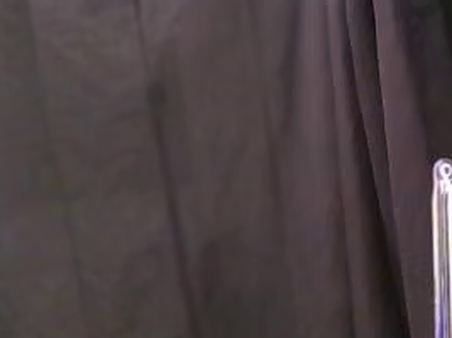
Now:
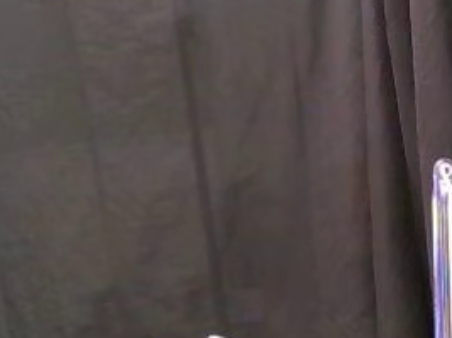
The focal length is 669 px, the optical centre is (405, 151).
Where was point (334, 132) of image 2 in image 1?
[310, 191]
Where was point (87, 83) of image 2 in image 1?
[60, 153]
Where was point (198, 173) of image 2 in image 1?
[175, 238]
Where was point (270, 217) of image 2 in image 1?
[248, 278]
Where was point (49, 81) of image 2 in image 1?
[22, 153]
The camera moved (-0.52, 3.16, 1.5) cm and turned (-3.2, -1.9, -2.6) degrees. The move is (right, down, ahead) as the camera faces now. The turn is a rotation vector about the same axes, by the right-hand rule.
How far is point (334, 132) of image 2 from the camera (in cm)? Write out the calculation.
In image 1: (310, 191)
Lens distortion: small
Without the rotation = (310, 191) rotated by (3.2, 1.9, 2.6) degrees = (332, 150)
Parallax in y = 150 − 132 = 18 px
Pixels from centre = 150 − 151 = -1 px
Depth = (focal length × move down − pixels from centre × move ahead) ÷ parallax = (669 × 3.16 − (-1) × 1.5) ÷ 18 = (2114.04 − (-1.5)) ÷ 18 = 2115.54 ÷ 18 = 117.5 cm
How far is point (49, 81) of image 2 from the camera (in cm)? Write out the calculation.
In image 1: (22, 153)
Lens distortion: too large to triangulate
Depth ≈ 116.3 cm
